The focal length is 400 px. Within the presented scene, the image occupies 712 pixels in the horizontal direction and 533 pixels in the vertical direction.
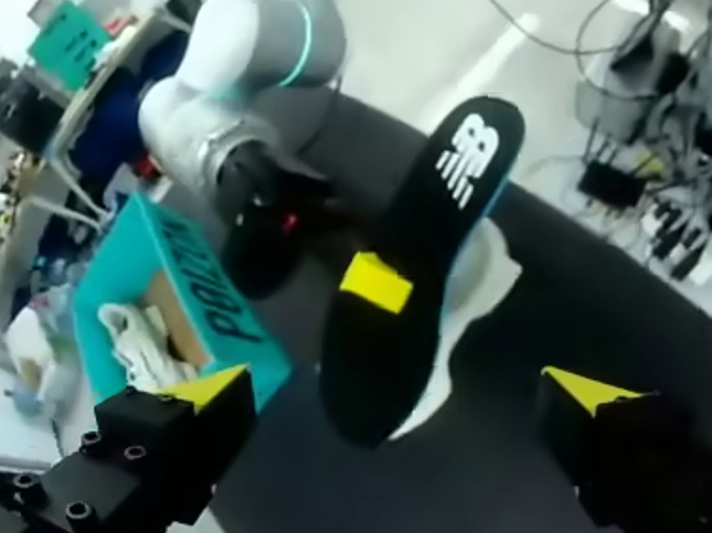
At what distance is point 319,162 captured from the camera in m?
0.667

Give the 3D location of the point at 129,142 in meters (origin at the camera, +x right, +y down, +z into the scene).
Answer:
(-1.566, -0.788, 2.294)

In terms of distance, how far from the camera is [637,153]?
96.4cm

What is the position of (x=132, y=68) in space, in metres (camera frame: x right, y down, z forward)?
(-1.589, -1.294, 2.186)

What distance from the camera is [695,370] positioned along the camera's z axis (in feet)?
1.052

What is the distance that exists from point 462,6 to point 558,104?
87.2cm

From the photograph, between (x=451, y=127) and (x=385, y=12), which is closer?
(x=451, y=127)

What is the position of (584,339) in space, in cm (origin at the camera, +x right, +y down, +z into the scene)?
(25.9, 9.1, 39.9)

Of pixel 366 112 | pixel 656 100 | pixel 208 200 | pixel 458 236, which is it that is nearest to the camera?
pixel 458 236

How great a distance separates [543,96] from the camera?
4.485 ft

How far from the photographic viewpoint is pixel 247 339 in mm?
537

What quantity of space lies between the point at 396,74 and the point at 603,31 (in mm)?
1035

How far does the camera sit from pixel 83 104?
5.895 ft

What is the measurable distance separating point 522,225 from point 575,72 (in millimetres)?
1326

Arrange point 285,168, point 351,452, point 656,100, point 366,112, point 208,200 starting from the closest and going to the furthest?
point 285,168 < point 208,200 < point 351,452 < point 366,112 < point 656,100

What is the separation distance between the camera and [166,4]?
1775mm

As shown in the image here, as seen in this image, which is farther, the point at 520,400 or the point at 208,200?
the point at 520,400

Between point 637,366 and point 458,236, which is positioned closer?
point 458,236

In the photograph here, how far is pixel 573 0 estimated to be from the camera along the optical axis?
4.663 feet

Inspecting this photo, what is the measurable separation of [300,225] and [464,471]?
0.348 meters

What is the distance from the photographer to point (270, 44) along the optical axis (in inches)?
12.99

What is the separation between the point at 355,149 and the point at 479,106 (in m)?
0.424

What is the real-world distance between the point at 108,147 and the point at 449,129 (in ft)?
8.944
